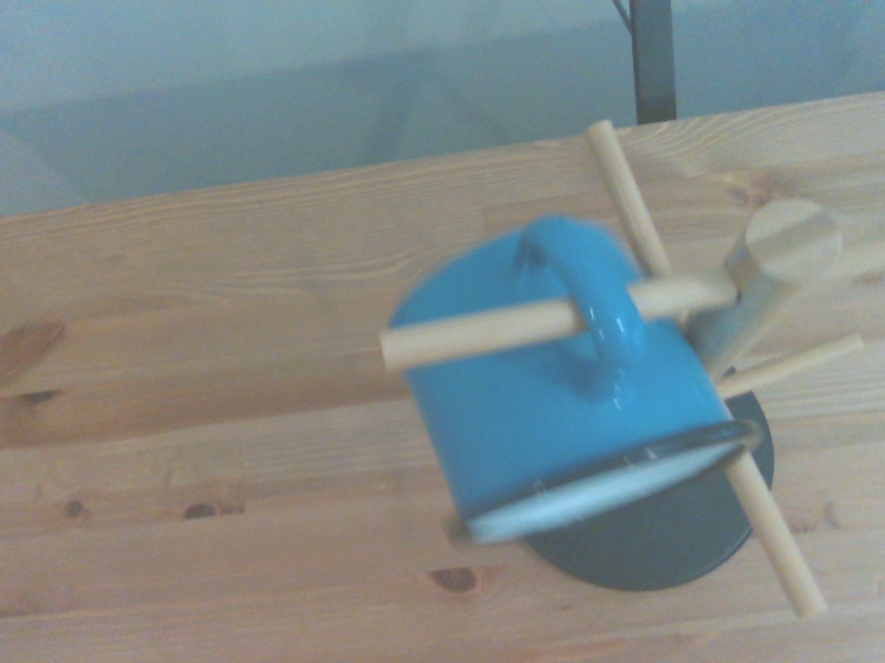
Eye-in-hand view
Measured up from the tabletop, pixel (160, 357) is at 0.0 centimetres.
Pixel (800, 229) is 32.0 centimetres above the tabletop.
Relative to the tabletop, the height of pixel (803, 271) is 31.9 centimetres.
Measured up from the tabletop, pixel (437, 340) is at 31.5 centimetres.
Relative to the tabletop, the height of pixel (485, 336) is 31.2 centimetres.
